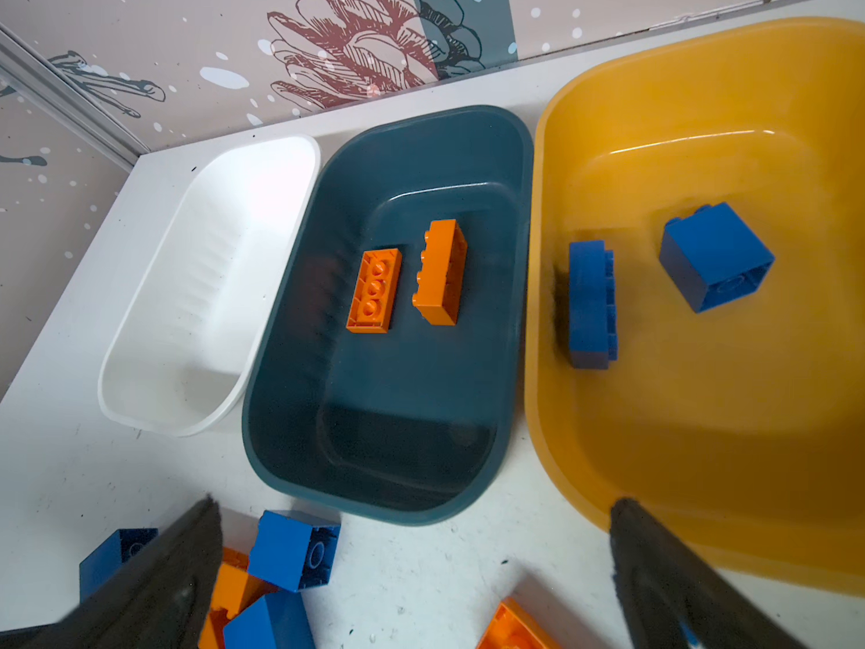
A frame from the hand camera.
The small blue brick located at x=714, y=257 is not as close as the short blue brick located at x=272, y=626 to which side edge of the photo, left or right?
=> left
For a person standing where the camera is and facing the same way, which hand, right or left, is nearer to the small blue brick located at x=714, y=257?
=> right
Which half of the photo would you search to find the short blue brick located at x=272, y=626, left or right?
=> left
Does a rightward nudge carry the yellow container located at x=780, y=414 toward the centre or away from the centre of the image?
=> away from the centre
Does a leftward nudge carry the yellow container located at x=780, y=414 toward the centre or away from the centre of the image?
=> toward the centre
